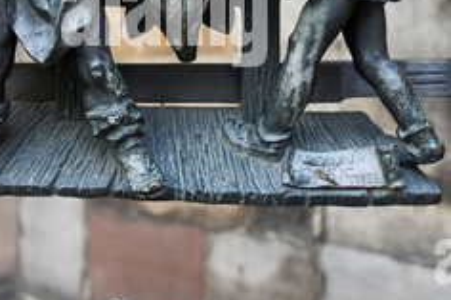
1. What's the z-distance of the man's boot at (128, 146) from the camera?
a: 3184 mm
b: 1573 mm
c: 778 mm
c
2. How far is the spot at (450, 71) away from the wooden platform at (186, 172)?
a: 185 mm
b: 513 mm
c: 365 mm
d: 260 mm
a
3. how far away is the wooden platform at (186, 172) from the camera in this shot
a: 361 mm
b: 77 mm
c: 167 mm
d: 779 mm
d
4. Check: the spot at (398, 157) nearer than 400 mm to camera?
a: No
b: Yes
a
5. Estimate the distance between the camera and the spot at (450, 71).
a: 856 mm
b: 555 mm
a
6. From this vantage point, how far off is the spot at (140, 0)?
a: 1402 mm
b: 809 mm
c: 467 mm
b
